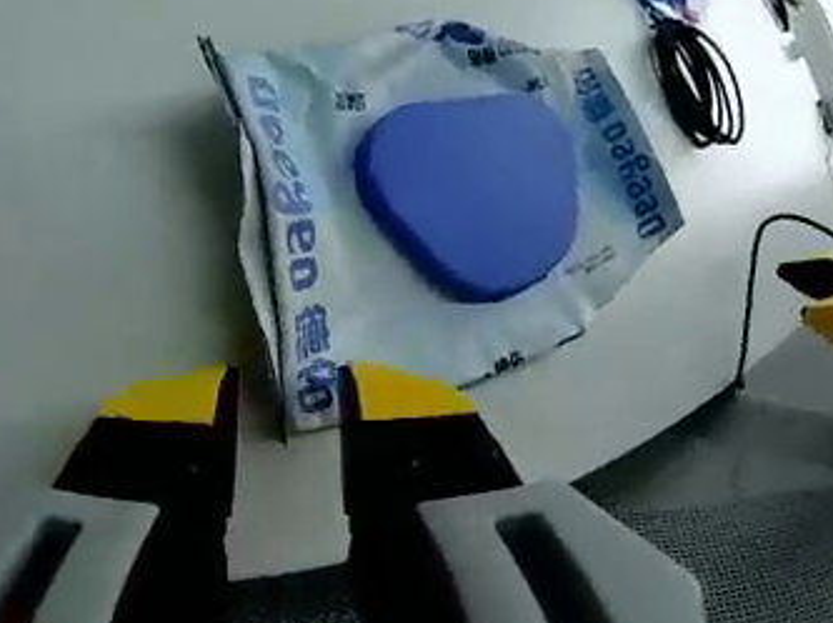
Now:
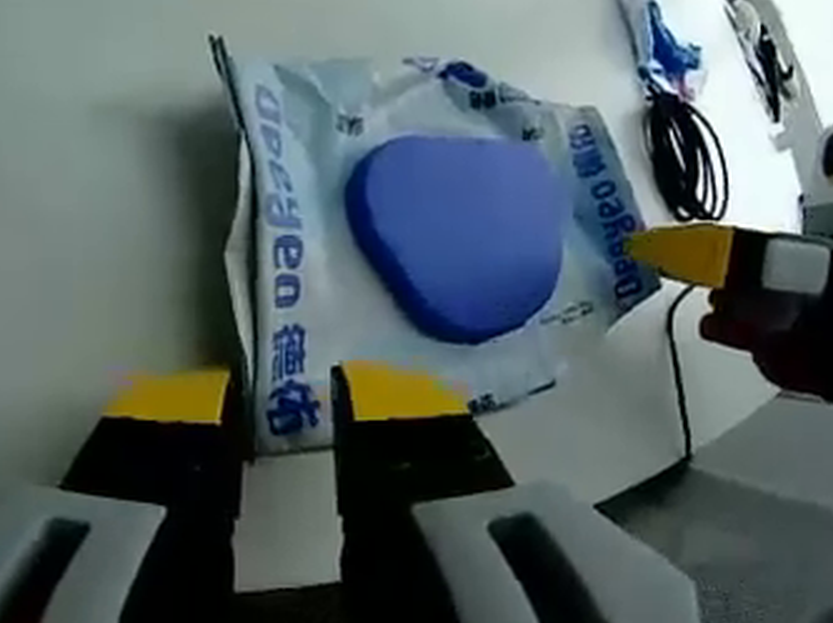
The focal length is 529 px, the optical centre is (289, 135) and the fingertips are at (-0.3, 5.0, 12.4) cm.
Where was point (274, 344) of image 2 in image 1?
[297, 325]
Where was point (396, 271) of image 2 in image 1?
[412, 240]
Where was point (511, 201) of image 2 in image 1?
[521, 154]
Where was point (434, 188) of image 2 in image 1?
[441, 153]
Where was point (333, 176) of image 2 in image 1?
[339, 155]
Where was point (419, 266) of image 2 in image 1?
[434, 232]
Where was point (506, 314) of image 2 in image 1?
[527, 268]
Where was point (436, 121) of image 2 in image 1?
[437, 85]
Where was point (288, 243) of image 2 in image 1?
[301, 228]
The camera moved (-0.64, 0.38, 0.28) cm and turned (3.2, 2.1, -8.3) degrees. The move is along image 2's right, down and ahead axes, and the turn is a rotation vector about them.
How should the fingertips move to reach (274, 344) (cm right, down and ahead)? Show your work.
In image 1: (297, 325)
Lens distortion: small
Without the rotation = (297, 325) rotated by (-3.2, -2.1, 8.3) degrees = (247, 357)
Disparity in x = 247 - 274 = -27 px
Pixels from centre = 247 - 289 = -42 px
Depth = (focal length * move right - pixels from centre * move ahead) / disparity = (529 * (-0.64) - (-42) * 0.28) / (-27) = (-338.56 - (-11.76)) / (-27) = -326.8 / (-27) = 12.1 cm
Right of the camera ≈ -0.3 cm
Down from the camera ≈ 5.0 cm
Offset = (right, down, depth) - fingertips = (-0.3, 5.0, 12.1) - (-0.3, 5.0, 12.4) = (0.0, 0.0, -0.3) cm
Would the fingertips close on that exact spot? yes
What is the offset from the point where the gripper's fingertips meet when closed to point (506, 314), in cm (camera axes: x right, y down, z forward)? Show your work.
In image 1: (527, 268)
Lens distortion: too large to triangulate
Depth ≈ 16.4 cm
Right of the camera ≈ 7.5 cm
Down from the camera ≈ 6.1 cm
Offset = (right, down, depth) - fingertips = (7.5, 6.1, 16.4) - (-0.3, 5.0, 12.4) = (7.8, 1.1, 4.0) cm
Would the fingertips close on that exact spot? no
